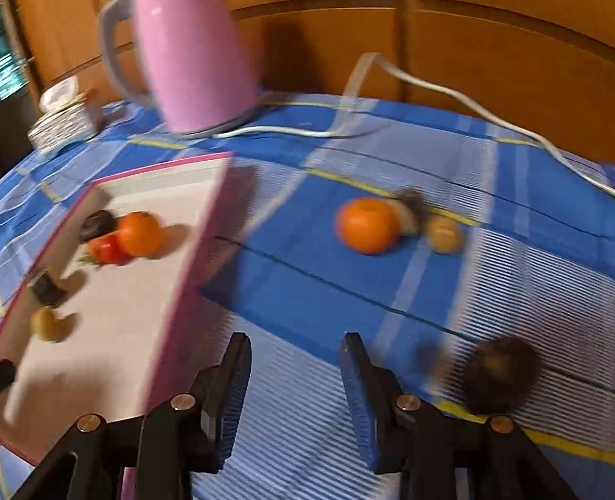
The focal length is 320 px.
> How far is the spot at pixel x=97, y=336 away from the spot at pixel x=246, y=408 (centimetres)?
13.2
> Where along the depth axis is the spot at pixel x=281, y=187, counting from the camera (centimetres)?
29.7
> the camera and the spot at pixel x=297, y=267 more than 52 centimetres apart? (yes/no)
No.
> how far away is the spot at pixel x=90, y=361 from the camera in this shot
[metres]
0.183
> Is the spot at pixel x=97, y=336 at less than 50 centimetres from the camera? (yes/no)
Yes.
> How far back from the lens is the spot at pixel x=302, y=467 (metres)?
0.136
